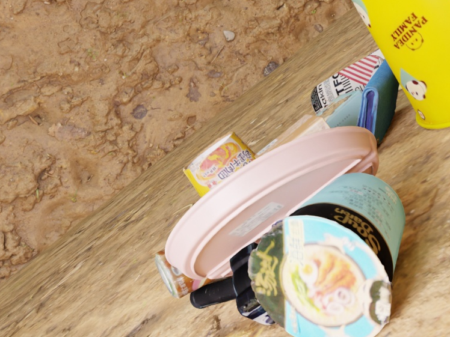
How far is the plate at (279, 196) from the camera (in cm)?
53.3
